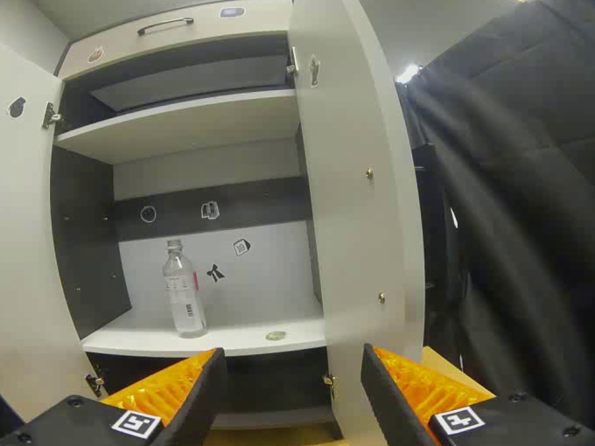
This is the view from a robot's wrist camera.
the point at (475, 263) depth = 84 centimeters
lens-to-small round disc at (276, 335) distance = 42 centimeters
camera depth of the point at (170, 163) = 62 centimeters
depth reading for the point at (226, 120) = 45 centimeters
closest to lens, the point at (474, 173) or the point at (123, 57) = the point at (123, 57)
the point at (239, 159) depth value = 64 centimeters
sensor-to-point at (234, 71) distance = 50 centimeters
